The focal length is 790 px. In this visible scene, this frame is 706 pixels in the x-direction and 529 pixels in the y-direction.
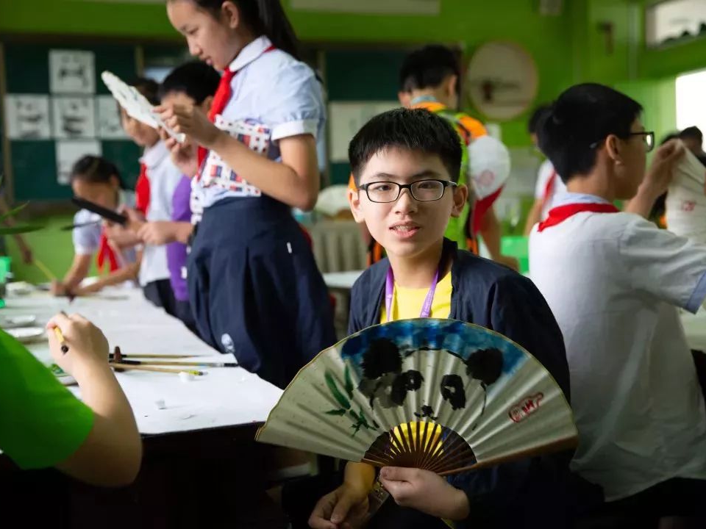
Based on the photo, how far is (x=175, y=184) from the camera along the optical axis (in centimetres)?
282

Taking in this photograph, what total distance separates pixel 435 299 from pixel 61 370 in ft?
2.29

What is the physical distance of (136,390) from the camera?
1.31 m

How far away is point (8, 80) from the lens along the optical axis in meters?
5.40

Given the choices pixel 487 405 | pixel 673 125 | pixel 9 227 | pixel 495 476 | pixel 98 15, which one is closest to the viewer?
pixel 487 405

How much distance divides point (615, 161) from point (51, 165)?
4.77 meters

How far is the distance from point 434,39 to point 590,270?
5312 mm

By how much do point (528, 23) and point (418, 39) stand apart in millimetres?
1105

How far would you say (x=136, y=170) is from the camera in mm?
5804

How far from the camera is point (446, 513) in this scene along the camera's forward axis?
1.12 metres

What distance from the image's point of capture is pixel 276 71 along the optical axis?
1.84 metres

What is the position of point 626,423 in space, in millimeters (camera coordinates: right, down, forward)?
(527, 307, 1519)

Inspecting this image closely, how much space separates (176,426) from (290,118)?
35.2 inches

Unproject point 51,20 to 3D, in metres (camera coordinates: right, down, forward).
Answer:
(-2.12, -1.71, 5.52)

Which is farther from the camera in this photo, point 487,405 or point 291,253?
point 291,253

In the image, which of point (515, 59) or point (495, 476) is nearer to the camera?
point (495, 476)

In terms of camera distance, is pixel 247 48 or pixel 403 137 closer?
pixel 403 137

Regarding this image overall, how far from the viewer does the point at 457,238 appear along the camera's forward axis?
95.6 inches

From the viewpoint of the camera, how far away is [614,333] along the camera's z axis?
153 centimetres

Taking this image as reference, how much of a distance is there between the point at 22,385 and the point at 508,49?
6451mm

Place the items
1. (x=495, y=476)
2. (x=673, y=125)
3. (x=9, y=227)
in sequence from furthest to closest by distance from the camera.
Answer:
(x=673, y=125) > (x=9, y=227) > (x=495, y=476)

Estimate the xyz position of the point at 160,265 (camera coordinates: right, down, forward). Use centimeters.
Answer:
(-68, 0, 279)

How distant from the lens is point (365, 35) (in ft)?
20.6
